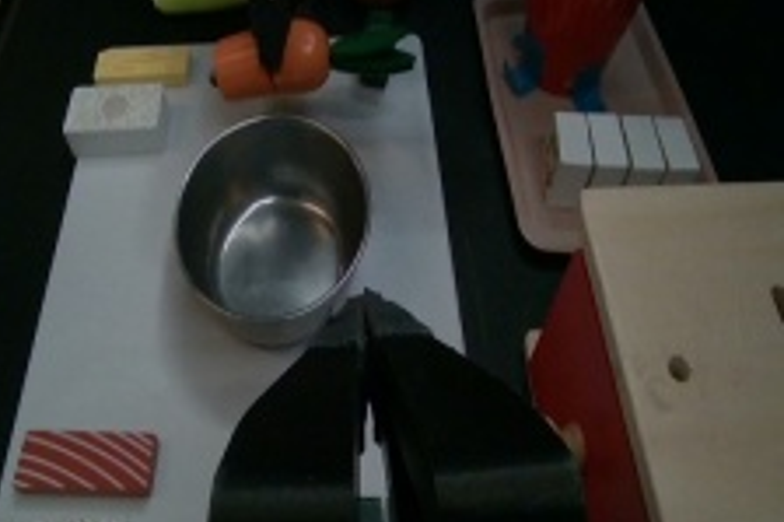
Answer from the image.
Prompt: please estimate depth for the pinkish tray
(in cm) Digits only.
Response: 44.6

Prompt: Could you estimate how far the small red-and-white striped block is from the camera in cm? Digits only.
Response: 29.7

